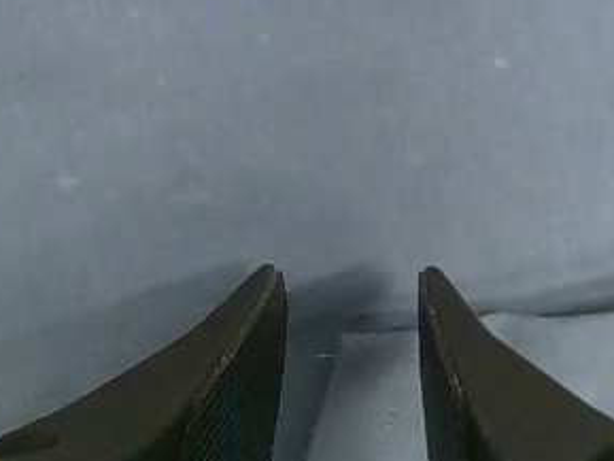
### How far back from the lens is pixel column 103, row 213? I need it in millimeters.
I'd say 164 mm.

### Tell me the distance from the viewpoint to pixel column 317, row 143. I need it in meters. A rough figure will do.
Somewhere near 0.17 m.

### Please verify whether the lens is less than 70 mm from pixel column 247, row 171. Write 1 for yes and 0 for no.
0

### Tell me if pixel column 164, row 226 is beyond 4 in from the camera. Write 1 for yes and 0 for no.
1

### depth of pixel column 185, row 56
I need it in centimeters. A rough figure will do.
I'd estimate 16 cm.

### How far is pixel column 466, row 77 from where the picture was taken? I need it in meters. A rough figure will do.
I'd say 0.17 m.

